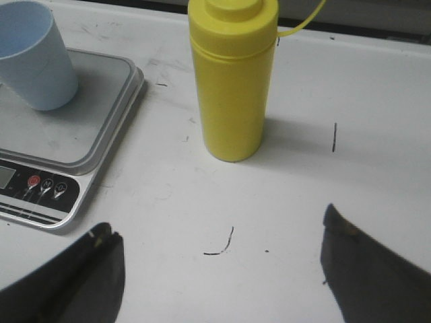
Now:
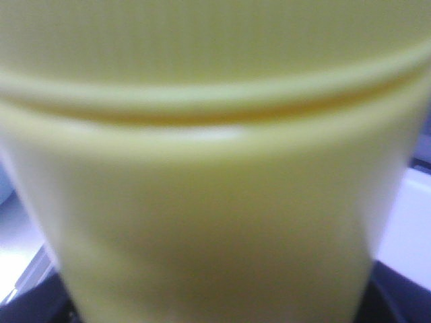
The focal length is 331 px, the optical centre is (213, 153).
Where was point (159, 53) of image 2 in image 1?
out of view
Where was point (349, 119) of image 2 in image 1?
out of view
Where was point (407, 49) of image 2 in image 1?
out of view
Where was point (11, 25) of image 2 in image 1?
out of view
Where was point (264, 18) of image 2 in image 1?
out of view
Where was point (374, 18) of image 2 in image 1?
out of view
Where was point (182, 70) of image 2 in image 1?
out of view
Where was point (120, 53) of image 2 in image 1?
out of view
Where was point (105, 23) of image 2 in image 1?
out of view
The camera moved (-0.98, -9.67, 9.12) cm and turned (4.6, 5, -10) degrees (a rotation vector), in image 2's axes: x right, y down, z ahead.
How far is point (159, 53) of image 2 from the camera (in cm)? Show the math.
Same point in image 1: out of view, so can't triangulate
Depth ≈ 12.0 cm
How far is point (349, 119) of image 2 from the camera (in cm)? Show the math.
Same point in image 1: out of view, so can't triangulate
Depth ≈ 18.7 cm
